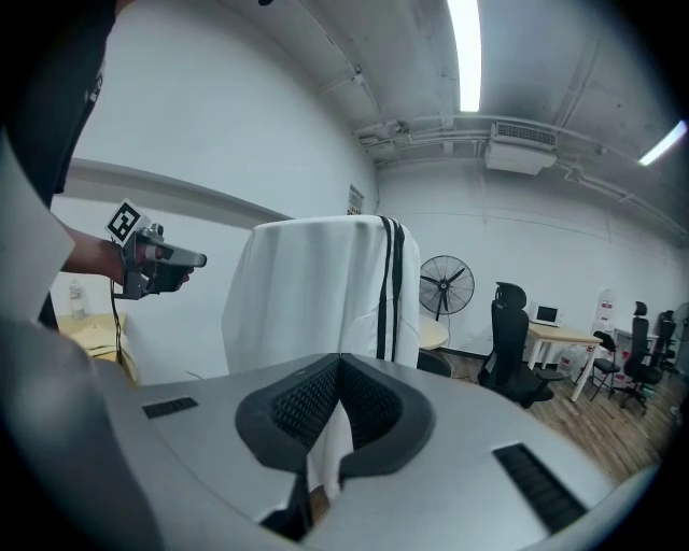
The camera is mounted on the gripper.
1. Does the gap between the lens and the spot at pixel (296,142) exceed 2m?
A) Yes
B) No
B
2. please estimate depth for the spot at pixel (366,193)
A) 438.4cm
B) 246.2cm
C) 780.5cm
B
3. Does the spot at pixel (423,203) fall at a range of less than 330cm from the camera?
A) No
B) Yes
B
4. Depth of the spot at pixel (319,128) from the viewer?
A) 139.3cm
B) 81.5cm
A
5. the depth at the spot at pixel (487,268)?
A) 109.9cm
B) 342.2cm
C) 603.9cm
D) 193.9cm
D
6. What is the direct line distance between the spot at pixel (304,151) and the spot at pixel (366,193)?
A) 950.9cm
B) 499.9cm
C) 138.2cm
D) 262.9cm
C
